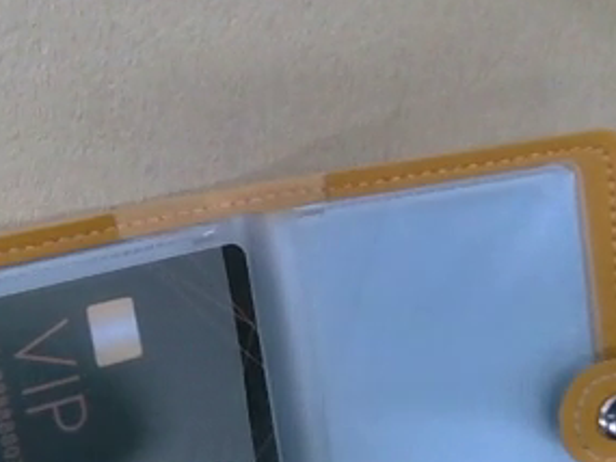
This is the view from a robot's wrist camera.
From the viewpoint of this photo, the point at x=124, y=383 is 159 mm away.
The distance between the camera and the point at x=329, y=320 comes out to 178 mm.
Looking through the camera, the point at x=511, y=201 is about 180 mm away.
